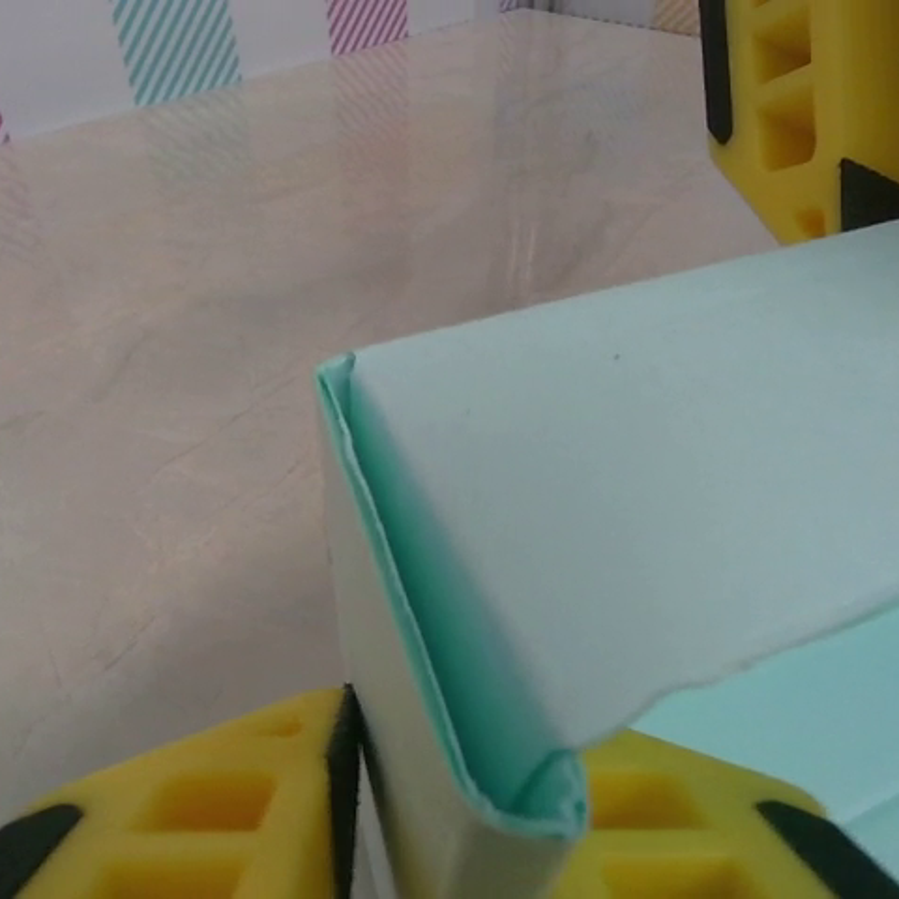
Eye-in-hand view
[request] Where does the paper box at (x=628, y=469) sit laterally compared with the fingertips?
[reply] 16 millimetres right
